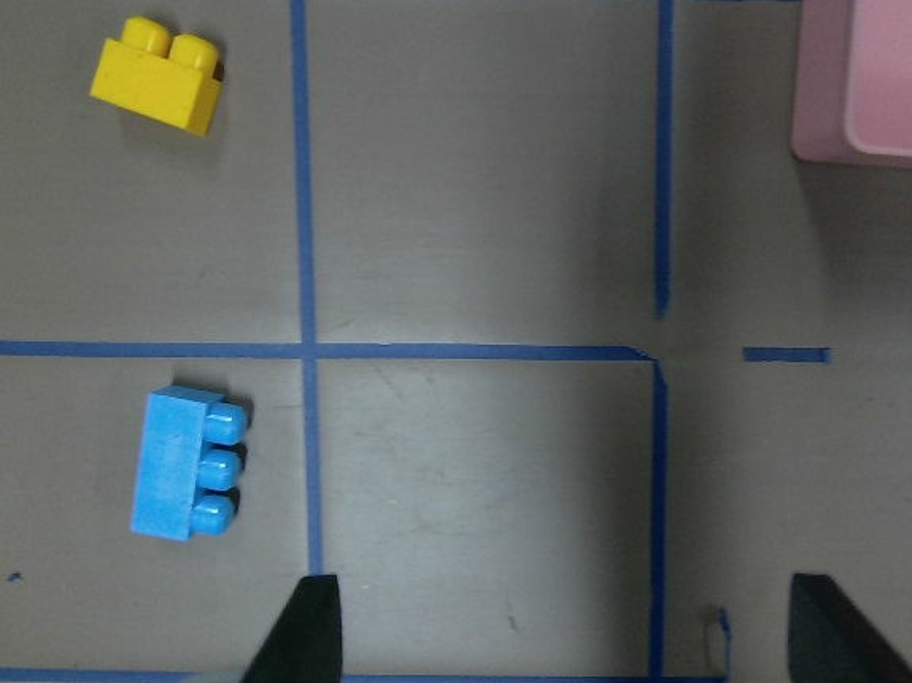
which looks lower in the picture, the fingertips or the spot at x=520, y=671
The spot at x=520, y=671
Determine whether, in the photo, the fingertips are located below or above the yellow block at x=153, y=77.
Below
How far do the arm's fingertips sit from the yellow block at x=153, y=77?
About 42.8 centimetres
